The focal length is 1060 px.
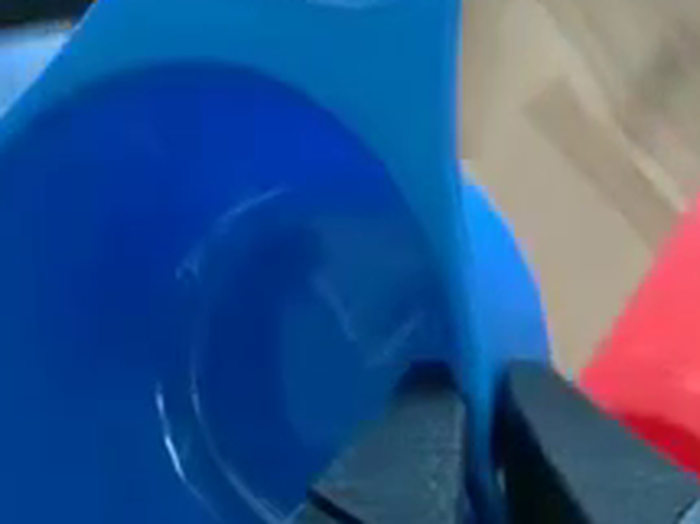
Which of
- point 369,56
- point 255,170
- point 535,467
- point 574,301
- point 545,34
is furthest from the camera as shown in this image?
point 545,34

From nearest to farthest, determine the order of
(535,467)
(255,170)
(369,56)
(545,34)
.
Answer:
(535,467) < (369,56) < (255,170) < (545,34)

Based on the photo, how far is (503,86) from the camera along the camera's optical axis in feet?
1.223

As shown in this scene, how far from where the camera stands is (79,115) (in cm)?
12.0

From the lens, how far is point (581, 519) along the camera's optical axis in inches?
2.79

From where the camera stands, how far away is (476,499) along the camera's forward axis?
0.303 feet

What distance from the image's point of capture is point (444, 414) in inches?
3.59

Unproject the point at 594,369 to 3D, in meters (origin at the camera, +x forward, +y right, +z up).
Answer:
(0.254, 0.059, -0.026)

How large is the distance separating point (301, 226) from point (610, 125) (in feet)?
0.728

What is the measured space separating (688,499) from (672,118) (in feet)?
0.882

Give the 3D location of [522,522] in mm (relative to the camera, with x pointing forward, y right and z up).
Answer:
(84, 14, -21)

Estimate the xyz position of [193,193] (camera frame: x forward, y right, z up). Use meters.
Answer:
(0.135, -0.020, 0.009)

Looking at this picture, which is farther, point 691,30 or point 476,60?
point 476,60

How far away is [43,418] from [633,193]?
0.766 ft

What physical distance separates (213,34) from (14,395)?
0.169 feet

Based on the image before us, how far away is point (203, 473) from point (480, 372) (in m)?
0.054

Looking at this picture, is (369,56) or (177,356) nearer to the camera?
(369,56)

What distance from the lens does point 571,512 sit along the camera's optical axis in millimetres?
73

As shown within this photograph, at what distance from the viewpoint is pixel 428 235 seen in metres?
0.106

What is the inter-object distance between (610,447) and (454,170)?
0.113 ft

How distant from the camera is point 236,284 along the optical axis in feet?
0.466

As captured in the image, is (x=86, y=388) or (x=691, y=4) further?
(x=691, y=4)

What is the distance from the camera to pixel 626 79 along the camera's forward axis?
339mm
